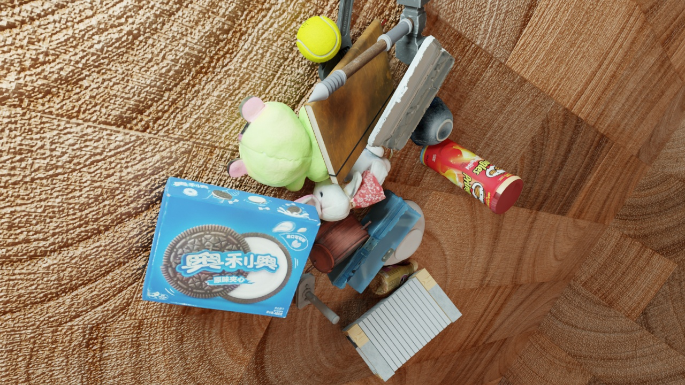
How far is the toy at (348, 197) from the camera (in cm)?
87.9
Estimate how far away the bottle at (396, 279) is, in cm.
125.8
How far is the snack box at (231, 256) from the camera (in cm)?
77.8
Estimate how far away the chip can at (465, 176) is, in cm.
105.1
